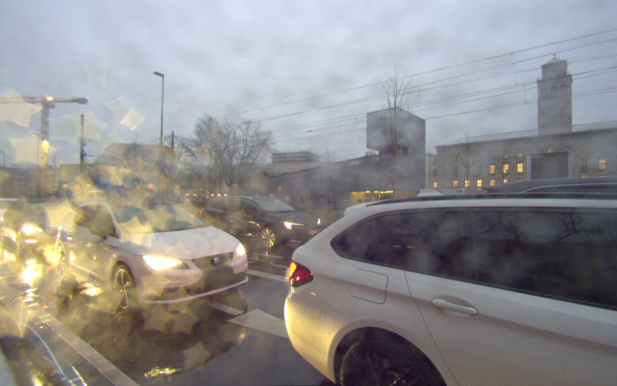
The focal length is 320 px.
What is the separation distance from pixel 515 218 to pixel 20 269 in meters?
11.2

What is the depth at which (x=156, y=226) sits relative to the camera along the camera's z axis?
6.00 m

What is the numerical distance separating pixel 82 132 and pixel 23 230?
1190 inches

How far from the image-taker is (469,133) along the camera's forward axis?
19861 millimetres

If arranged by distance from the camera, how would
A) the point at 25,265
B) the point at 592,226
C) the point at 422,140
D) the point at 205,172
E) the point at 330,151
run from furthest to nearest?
the point at 205,172
the point at 422,140
the point at 330,151
the point at 25,265
the point at 592,226

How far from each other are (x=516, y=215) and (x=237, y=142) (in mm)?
72538

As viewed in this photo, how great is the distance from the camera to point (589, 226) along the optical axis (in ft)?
5.00

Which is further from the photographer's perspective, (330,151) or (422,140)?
(422,140)

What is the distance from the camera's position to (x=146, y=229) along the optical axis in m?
5.85

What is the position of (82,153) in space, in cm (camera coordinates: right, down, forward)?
(-2320, -394, 3364)

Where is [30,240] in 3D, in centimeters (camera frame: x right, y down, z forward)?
(-751, 128, 879)

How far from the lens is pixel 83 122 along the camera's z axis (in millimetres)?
33735

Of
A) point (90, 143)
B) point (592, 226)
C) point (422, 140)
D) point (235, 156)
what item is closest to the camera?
point (592, 226)

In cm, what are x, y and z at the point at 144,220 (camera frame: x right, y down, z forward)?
(-339, 58, 682)

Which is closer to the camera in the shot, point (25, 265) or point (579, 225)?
point (579, 225)

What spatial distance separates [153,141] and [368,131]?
51269 millimetres

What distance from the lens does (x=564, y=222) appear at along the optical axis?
158cm

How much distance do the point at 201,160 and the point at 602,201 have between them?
6835cm

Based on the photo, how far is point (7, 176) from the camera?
48871 millimetres

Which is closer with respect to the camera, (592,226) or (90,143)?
(592,226)

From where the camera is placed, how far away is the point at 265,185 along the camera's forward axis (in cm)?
6017

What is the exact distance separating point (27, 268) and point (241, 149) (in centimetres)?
6468

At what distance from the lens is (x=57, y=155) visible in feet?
119
